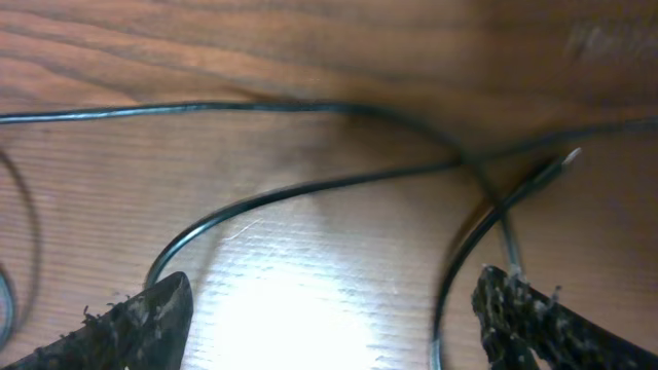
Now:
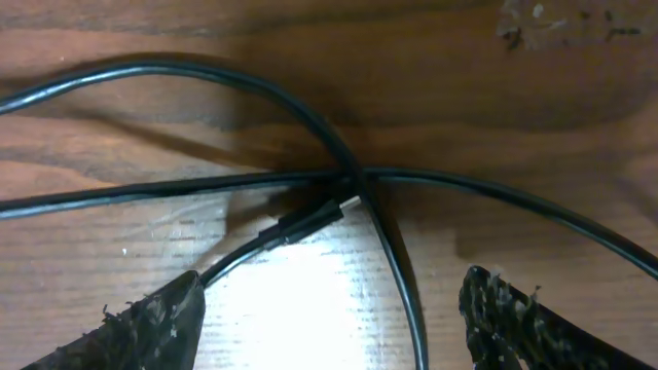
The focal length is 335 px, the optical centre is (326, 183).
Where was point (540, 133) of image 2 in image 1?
[596, 110]
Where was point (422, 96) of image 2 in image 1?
[517, 77]
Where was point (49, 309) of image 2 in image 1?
[229, 194]
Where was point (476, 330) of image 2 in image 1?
on the gripper
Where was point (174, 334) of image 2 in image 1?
on the gripper
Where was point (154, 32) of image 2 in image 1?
[359, 21]
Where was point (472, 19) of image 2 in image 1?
[553, 35]
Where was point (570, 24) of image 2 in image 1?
[616, 45]
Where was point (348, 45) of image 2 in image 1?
[474, 42]
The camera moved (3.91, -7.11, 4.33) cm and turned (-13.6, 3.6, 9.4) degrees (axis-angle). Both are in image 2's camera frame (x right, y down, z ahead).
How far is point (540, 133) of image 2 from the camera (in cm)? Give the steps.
In image 1: (596, 110)
Lens distortion: small
Without the rotation = (596, 110) rotated by (13.6, -3.6, -9.4) degrees = (565, -19)
Disparity in y = -19 − 133 = -152 px
Pixels from centre = -19 − 183 = -202 px
Depth = (focal length × move down − pixels from centre × move ahead) ÷ disparity = (335 × (-7.11) − (-202) × 4.33) ÷ (-152) = (-2381.85 − (-874.66)) ÷ (-152) = -1507.19 ÷ (-152) = 9.9 cm
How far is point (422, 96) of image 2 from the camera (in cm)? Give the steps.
In image 1: (517, 77)
Lens distortion: small
Without the rotation = (517, 77) rotated by (13.6, -3.6, -9.4) degrees = (483, -46)
Disparity in y = -46 − 96 = -142 px
Pixels from centre = -46 − 183 = -229 px
Depth = (focal length × move down − pixels from centre × move ahead) ÷ disparity = (335 × (-7.11) − (-229) × 4.33) ÷ (-142) = (-2381.85 − (-991.57)) ÷ (-142) = -1390.28 ÷ (-142) = 9.8 cm
